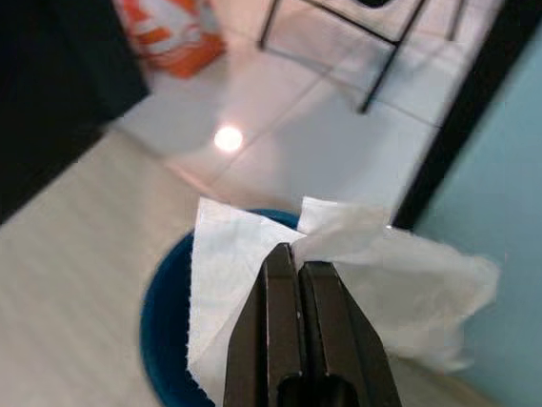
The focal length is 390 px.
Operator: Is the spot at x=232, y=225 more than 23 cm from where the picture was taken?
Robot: no
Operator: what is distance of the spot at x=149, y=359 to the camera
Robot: 43.8 cm
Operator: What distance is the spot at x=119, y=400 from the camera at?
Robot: 69.2 cm
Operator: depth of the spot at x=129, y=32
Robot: 89.8 cm
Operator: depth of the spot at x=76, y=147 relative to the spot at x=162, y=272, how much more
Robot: 44.8 cm
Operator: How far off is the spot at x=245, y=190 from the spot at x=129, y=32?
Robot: 46.0 cm
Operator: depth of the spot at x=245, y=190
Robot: 89.7 cm
